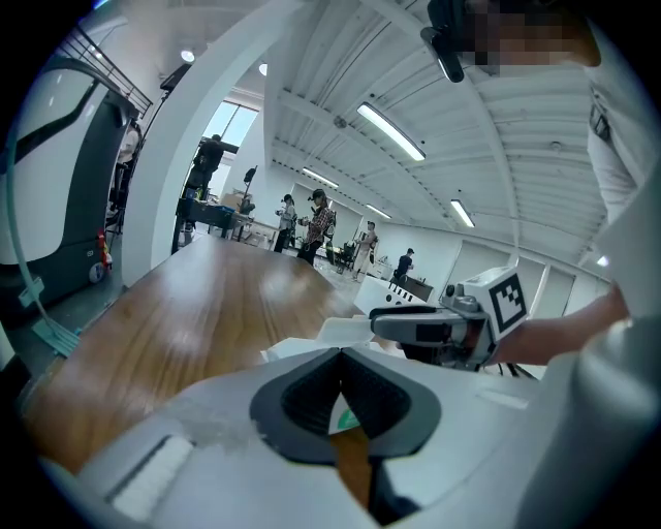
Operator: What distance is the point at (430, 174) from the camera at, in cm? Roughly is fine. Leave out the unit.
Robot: 249
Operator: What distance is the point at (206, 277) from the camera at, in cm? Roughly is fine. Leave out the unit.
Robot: 33
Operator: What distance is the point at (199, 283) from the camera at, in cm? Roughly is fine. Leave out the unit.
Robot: 29
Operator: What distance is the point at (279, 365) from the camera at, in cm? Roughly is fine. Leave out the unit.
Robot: 8
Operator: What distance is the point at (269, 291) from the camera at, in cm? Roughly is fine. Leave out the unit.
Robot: 41
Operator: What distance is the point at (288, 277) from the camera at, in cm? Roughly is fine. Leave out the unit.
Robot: 58
